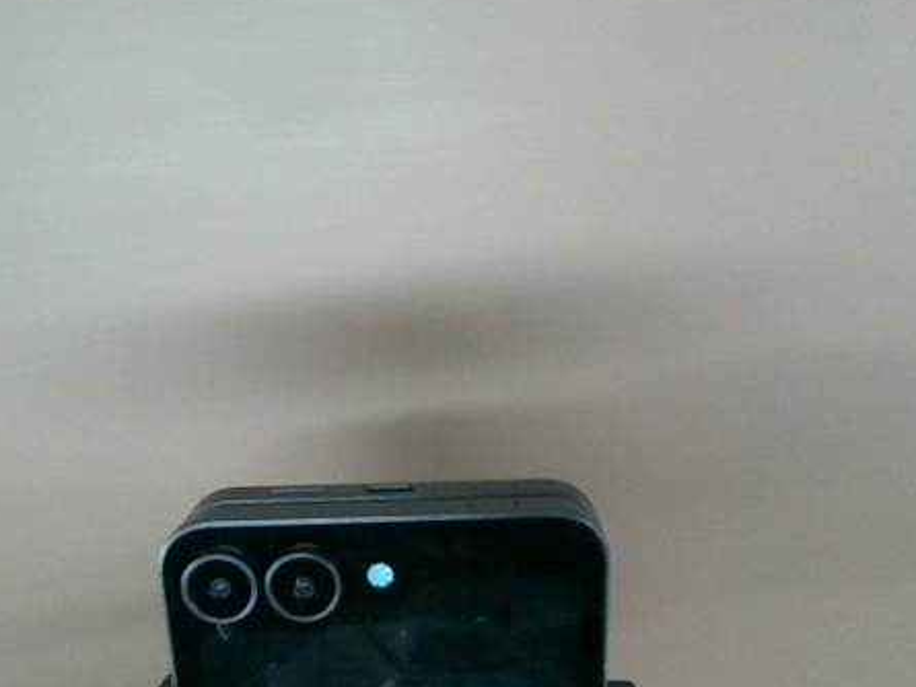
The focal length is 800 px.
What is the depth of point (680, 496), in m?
0.28
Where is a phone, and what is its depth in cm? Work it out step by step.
Pixel: (388, 644)
Endpoints: (175, 684), (604, 684)
Size in pixels = 604 - 175 = 429 px
Actual size ≈ 7.2 cm
Depth = focal length * actual size / size in pixels = 800 * 7.2 / 429 = 13.4 cm
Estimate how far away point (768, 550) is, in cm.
28.7
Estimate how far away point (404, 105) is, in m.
0.24
